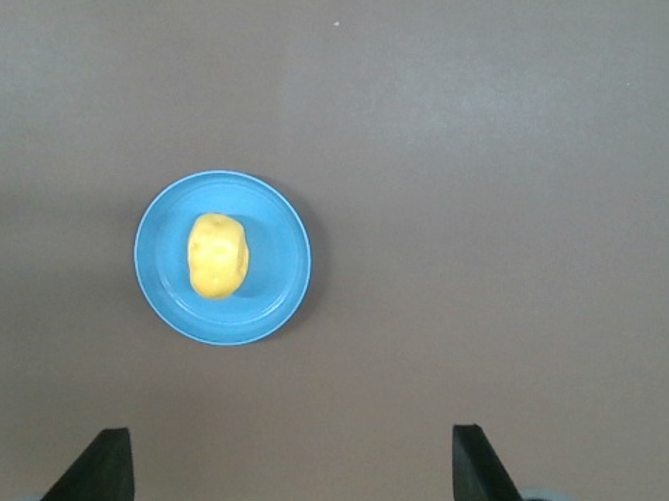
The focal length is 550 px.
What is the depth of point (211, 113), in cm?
60.0
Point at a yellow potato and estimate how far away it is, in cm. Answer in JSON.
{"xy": [217, 242], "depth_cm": 56.1}
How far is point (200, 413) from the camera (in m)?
0.66
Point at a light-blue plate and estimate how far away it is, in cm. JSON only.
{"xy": [266, 299], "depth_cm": 62.1}
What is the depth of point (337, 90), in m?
0.59
